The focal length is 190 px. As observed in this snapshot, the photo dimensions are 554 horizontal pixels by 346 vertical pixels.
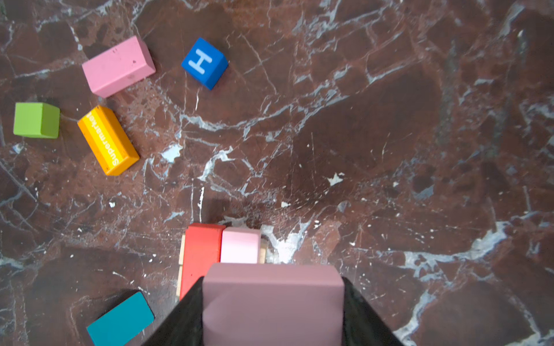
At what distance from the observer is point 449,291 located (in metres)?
0.17

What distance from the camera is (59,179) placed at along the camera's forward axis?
0.666ft

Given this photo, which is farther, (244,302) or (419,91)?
(419,91)

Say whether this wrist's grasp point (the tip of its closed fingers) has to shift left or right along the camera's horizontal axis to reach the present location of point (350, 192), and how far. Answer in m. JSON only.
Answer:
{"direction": "right", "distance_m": 0.072}

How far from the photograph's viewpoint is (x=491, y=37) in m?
0.17

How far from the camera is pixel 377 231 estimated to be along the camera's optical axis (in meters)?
0.17

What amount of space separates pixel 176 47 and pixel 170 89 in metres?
0.04

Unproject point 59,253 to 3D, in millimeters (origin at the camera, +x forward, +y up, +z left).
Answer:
(199, -76, 216)

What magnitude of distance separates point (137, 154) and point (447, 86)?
295 millimetres

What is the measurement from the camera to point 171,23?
198 millimetres

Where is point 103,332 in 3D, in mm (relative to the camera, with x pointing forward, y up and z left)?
(166, -127, 142)

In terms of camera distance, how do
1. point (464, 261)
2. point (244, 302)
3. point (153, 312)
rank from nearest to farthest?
point (244, 302) → point (464, 261) → point (153, 312)

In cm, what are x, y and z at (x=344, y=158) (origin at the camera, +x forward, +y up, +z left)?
(17.7, 1.3, -6.7)

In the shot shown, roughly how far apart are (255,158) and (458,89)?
0.617 feet

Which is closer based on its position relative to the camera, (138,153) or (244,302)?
(244,302)

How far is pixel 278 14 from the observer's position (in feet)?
0.62

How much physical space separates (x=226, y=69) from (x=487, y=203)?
0.26 m

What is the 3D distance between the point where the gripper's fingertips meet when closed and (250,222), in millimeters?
90

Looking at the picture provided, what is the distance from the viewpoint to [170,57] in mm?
197

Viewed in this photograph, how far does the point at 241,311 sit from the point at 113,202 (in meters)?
0.19

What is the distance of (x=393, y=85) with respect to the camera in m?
0.18

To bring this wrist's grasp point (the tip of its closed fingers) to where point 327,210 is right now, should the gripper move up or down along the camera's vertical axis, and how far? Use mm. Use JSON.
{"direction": "up", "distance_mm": 19}

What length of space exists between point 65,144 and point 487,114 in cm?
40.3

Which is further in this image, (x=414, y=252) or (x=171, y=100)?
(x=171, y=100)

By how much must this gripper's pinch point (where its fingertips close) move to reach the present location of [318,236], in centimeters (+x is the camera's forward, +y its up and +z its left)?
(8.2, -0.2, -4.5)

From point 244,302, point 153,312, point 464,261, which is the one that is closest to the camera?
point 244,302

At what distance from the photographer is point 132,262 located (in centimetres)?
19.2
